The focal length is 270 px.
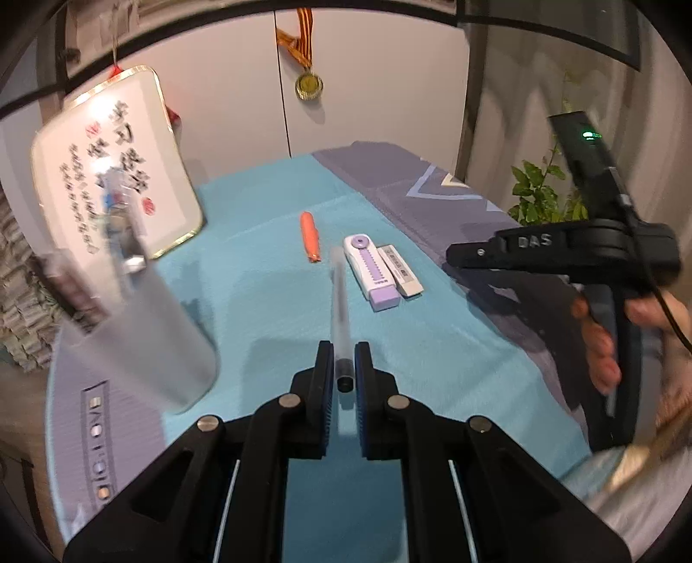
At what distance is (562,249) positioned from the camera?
0.100 metres

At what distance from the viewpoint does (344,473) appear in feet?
0.390

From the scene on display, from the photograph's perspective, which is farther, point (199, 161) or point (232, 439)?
point (199, 161)

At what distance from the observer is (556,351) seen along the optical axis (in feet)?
0.515

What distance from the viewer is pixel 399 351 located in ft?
0.565

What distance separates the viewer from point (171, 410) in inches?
5.21

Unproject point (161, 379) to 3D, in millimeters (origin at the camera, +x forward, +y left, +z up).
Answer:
(113, 103, -53)

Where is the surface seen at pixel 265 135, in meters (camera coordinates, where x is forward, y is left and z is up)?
(0.515, 0.185, 0.333)

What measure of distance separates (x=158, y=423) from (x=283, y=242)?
19.7cm

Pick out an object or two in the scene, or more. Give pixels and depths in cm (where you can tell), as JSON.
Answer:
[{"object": "orange pen", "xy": [310, 236], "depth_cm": 24.2}, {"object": "gold-rimmed calligraphy plaque", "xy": [117, 165]}, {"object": "clear-barrelled pen", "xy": [340, 312]}, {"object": "frosted translucent pen cup", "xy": [143, 338], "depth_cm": 9.7}]

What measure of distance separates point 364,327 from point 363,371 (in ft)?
0.292

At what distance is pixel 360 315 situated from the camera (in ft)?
0.635

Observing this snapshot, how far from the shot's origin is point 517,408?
0.134 m

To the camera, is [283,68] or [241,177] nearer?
[241,177]

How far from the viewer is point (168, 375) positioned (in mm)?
118

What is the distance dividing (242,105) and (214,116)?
6.5 cm

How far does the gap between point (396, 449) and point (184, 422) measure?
14.9cm

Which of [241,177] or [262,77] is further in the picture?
[262,77]
